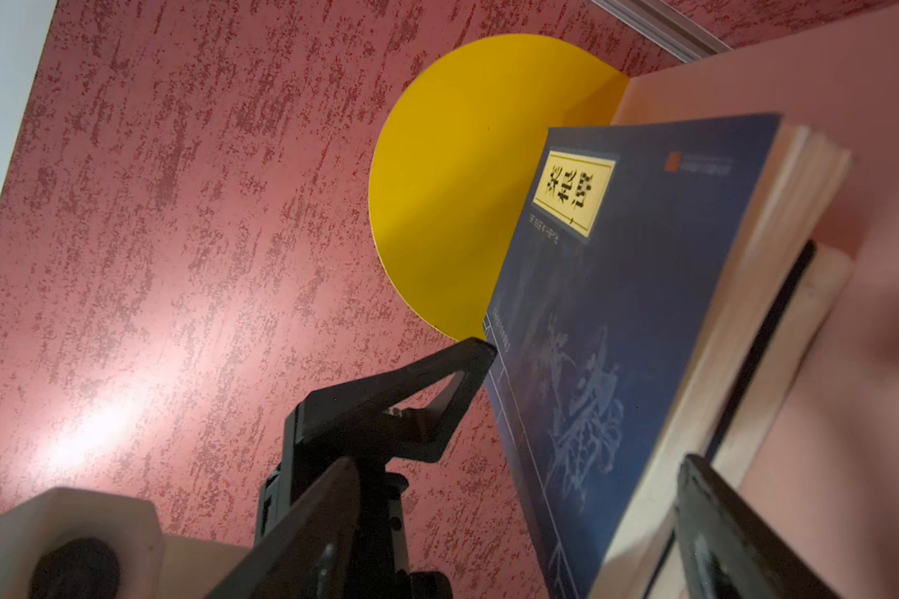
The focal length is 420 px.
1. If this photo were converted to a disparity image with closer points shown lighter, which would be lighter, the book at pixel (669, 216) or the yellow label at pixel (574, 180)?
The book
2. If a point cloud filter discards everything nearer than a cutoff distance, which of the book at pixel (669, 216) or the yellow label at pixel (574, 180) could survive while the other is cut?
The yellow label
